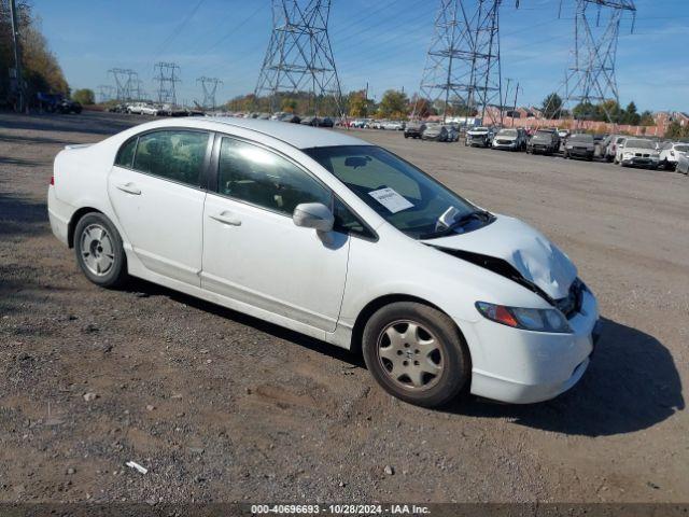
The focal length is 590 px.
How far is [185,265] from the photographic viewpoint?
4.43m

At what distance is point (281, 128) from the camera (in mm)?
4625

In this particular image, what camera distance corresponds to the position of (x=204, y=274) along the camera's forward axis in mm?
4352

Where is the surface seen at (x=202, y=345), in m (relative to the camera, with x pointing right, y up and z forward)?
(-1.03, -0.63, 4.25)

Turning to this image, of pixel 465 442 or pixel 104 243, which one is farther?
pixel 104 243

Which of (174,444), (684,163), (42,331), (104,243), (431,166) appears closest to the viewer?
(174,444)

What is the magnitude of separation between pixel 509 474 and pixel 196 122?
133 inches

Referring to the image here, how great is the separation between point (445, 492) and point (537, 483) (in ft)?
1.74

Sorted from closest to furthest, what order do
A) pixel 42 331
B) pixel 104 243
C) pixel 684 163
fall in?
pixel 42 331 → pixel 104 243 → pixel 684 163

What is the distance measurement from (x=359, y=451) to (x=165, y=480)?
101 centimetres

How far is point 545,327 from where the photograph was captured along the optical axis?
339 centimetres

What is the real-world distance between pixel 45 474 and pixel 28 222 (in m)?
5.35

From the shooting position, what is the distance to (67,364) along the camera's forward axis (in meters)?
3.79

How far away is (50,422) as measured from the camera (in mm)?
3150

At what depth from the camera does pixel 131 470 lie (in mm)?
2842

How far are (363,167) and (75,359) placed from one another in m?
2.49

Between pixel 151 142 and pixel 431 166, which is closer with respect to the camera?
pixel 151 142

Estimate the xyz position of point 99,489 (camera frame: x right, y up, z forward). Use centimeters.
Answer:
(-112, -106, 269)

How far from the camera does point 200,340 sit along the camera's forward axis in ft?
14.1

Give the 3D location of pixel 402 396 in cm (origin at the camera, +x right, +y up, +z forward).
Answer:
(36, -87, 368)

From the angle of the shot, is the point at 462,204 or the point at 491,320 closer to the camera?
the point at 491,320

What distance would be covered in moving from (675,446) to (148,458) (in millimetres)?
3017

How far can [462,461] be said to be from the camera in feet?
10.4
